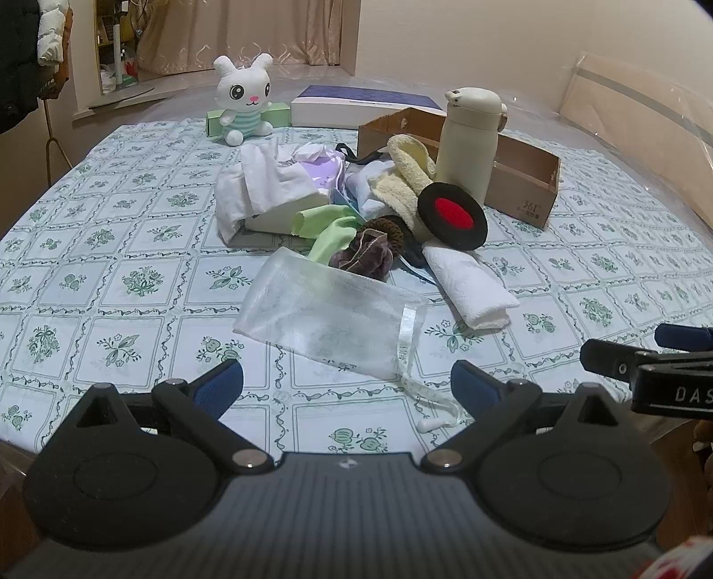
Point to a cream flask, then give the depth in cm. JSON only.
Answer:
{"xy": [468, 143], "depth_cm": 31.5}

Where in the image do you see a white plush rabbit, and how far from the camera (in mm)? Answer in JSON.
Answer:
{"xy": [245, 100], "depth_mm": 542}

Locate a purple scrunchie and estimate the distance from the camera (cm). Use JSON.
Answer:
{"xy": [363, 254], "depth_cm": 27.9}

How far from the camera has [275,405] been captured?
22.1 cm

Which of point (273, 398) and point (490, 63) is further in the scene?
point (490, 63)

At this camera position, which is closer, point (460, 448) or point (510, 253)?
point (460, 448)

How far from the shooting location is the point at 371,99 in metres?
0.71

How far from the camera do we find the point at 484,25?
1.14 metres

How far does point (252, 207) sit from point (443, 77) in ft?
4.85

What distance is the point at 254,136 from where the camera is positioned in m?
0.62

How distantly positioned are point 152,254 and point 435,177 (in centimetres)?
33.6

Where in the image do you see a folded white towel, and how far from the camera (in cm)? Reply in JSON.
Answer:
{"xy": [470, 285], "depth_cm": 28.8}

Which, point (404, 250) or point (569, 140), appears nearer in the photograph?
point (404, 250)

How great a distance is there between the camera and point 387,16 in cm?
111.1

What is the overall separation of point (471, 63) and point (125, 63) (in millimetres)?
2026

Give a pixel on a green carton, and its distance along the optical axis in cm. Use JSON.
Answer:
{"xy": [272, 114], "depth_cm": 65.5}

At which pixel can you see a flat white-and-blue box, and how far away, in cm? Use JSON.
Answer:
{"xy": [366, 105], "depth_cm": 65.2}

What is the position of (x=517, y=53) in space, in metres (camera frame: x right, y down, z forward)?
(0.867, -1.161, 1.229)

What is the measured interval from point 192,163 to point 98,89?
158.0 centimetres

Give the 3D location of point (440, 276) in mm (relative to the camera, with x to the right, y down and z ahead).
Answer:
(91, -5, 316)

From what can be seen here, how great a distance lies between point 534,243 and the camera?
0.40 metres

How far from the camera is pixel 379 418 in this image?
0.22m

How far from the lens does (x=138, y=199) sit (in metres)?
0.42
